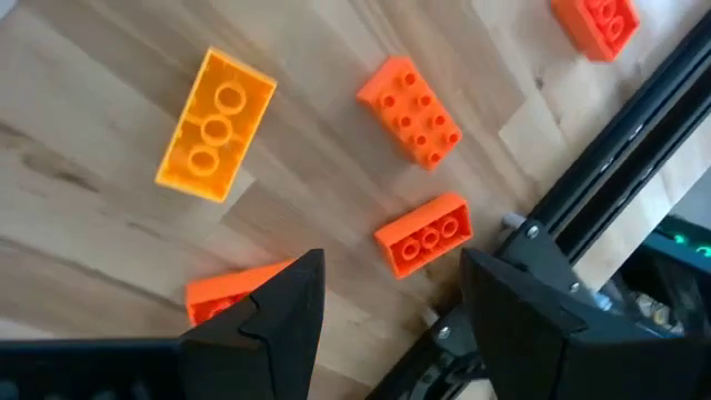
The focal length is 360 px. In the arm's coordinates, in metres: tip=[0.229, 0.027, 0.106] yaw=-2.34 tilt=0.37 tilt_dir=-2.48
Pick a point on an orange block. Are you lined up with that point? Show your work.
Orange block: pixel (233, 89)
Where the gripper would land: (305, 157)
Gap right in the picture ≈ -0.036 m
Gap up in the picture ≈ 0.042 m
Picture right, in the arm's axes = (cos(yaw), sin(yaw)) = (cos(-2.34), sin(-2.34)) = (-0.696, -0.718)
Picture up, in the arm's axes = (-sin(yaw), cos(yaw)) = (0.718, -0.696)
Move = gap right × picture right + gap up × picture up = -0.036 × (-0.696, -0.718) + 0.042 × (0.718, -0.696) = (0.055, -0.003) m
Goal = tip + move = (0.229, 0.027) + (0.055, -0.003) = (0.284, 0.024) m
Length of the move = √(0.055² + (-0.003)²) = 0.055 m
Lined up (within 0.02 m)? 0.055 ≥ 0.02, so no
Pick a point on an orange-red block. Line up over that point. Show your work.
Orange-red block: pixel (433, 229)
Where the gripper would land: (305, 157)
Gap right in the picture ≈ 0.082 m
Gap up in the picture ≈ -0.054 m
Picture right, in the arm's axes = (cos(yaw), sin(yaw)) = (cos(-2.34), sin(-2.34)) = (-0.696, -0.718)
Picture up, in the arm's axes = (-sin(yaw), cos(yaw)) = (0.718, -0.696)
Move = gap right × picture right + gap up × picture up = 0.082 × (-0.696, -0.718) + (-0.054) × (0.718, -0.696) = (-0.096, -0.021) m
Goal = tip + move = (0.229, 0.027) + (-0.096, -0.021) = (0.133, 0.006) m
Length of the move = √((-0.096)² + (-0.021)²) = 0.098 m
Lined up before moving (within 0.02 m)? 0.098 ≥ 0.02, so no
